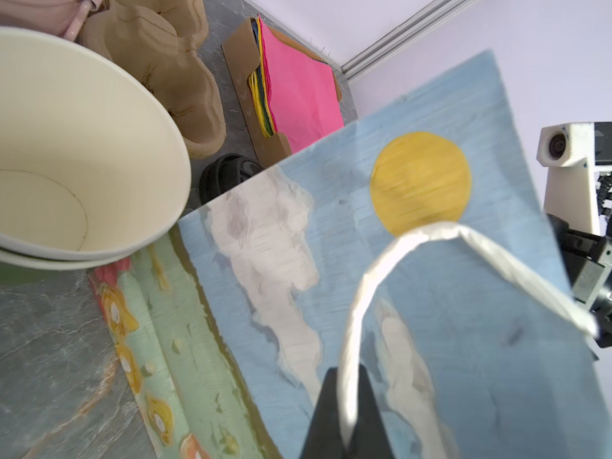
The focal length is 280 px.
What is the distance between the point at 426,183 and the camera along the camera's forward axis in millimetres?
85

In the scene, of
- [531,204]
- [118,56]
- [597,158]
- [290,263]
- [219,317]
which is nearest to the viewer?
[531,204]

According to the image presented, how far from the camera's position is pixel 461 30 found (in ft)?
1.999

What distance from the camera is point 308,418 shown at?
0.134 metres

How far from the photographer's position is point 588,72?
48.9cm

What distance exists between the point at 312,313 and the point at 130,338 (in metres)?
0.156

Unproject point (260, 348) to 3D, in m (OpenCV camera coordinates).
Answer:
(-0.021, 0.053, 0.142)

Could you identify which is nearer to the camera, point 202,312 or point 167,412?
point 202,312

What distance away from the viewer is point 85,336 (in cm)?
21.8

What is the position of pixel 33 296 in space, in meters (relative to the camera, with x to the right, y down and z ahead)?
(-0.170, 0.039, 0.205)

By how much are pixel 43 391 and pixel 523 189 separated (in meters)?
0.270

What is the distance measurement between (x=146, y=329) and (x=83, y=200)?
0.088 meters

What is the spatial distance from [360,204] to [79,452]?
0.235 metres

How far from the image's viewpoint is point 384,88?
2.409ft

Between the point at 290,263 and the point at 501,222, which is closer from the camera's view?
the point at 501,222

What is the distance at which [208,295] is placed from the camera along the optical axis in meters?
0.156

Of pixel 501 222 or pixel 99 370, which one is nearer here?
pixel 501 222

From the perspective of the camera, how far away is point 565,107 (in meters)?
0.516

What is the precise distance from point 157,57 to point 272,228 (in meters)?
0.232

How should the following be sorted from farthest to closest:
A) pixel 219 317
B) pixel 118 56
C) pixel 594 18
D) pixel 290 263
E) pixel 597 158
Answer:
pixel 594 18
pixel 118 56
pixel 597 158
pixel 219 317
pixel 290 263

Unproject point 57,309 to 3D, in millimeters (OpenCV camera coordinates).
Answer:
(-161, 49, 211)

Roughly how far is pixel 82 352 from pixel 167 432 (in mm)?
76

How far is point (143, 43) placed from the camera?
25.4 cm
